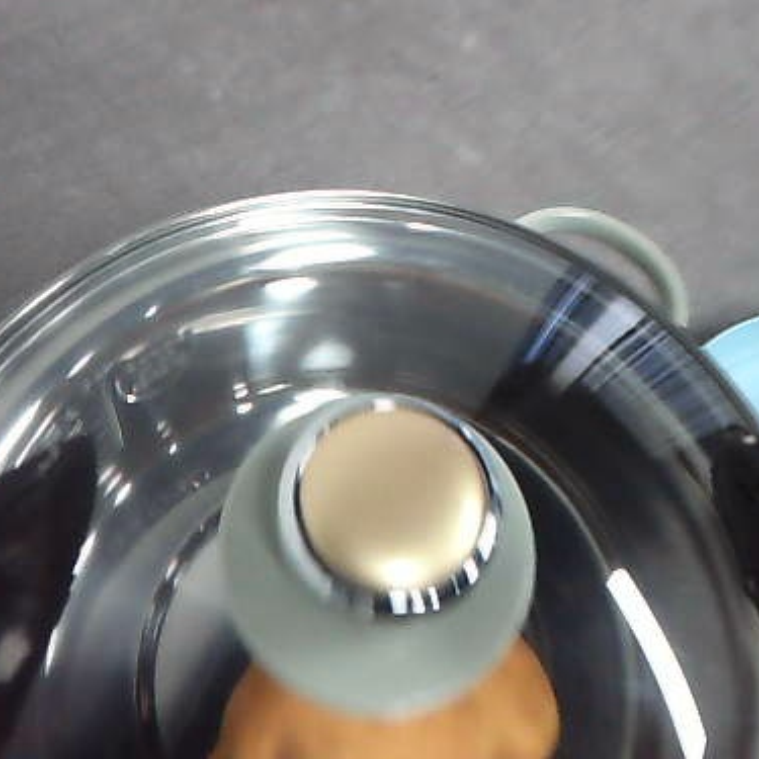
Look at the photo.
end effector advance needed to reach the lid located at (247, 332): 15.3cm
the lid located at (247, 332) sideways correction: left 5.2cm
the orange-brown potato distance along gripper axis: 7.8cm
end effector lateral offset to the orange-brown potato: right 2.6cm
